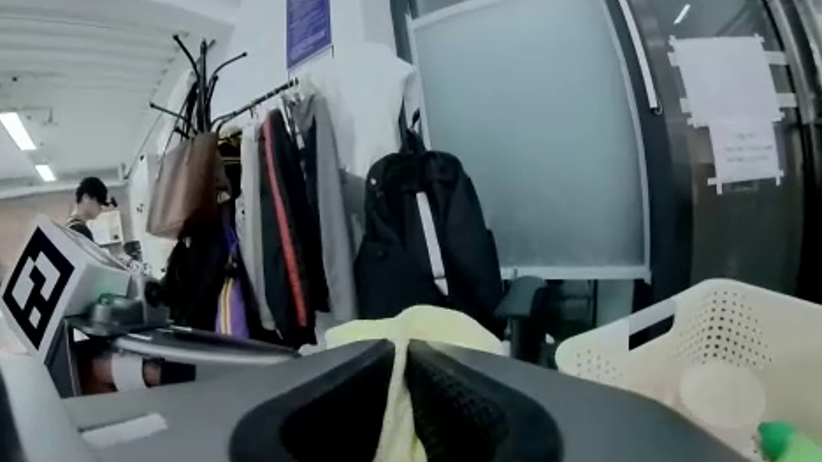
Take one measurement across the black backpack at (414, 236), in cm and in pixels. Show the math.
Physical span ≈ 28.4 cm
Endpoints: (365, 230), (494, 246)
Span in pixels = √((494 - 365)² + (246 - 230)²) = 130 px
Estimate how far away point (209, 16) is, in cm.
125.9
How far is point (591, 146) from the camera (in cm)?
88.3
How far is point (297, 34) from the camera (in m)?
1.074
